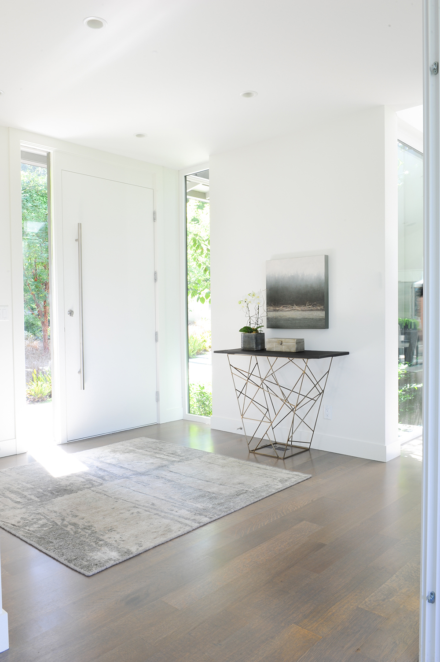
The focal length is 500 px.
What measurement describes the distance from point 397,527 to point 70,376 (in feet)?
9.97

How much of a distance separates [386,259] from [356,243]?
0.27m

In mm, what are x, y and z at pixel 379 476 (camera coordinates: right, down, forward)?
(1093, 998, 3418)

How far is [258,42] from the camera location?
2785mm

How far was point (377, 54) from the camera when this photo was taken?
9.61 ft

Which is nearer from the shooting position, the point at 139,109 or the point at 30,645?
the point at 30,645

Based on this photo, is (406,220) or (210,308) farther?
(210,308)

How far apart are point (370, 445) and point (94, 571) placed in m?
2.39

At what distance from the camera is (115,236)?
482cm

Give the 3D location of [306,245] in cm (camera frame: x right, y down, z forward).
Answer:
(73, -72, 421)

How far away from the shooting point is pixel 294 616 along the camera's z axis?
1824 millimetres

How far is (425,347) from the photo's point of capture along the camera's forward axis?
145 cm

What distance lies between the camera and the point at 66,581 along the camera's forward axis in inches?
83.5

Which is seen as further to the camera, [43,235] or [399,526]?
[43,235]

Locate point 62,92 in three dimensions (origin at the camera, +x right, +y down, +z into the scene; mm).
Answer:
(-1081, -1638, 3416)

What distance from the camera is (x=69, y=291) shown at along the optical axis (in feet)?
14.7

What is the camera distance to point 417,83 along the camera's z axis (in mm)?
3316

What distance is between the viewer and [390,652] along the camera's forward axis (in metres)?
1.62

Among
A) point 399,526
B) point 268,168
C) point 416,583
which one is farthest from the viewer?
point 268,168

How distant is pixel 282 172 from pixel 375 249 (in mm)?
1143

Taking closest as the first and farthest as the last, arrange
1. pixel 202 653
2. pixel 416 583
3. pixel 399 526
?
pixel 202 653, pixel 416 583, pixel 399 526

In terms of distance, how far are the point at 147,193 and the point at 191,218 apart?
0.54 m

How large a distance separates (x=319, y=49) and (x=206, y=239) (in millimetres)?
2548
